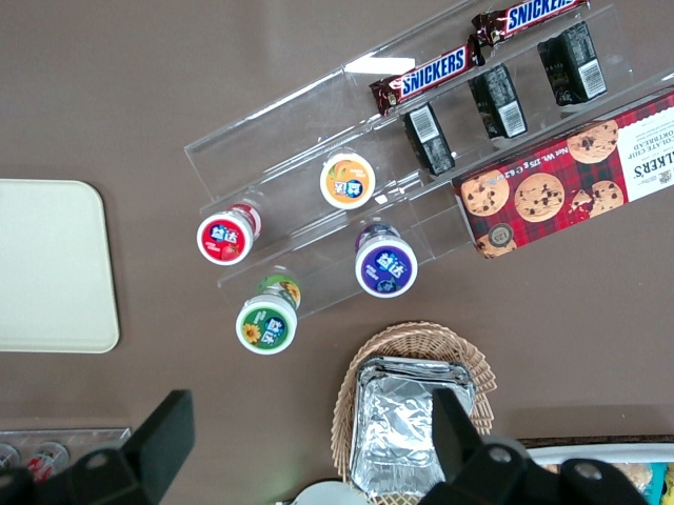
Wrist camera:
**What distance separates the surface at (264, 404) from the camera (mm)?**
Approximately 655 mm

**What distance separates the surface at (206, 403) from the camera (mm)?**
Approximately 655 mm

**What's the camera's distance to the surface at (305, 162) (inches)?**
Approximately 21.9 in

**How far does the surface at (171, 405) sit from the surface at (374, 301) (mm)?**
Approximately 497 mm

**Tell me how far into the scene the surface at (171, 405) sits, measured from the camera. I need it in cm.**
Approximately 12.6 cm

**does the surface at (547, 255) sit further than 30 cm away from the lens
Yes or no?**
Yes

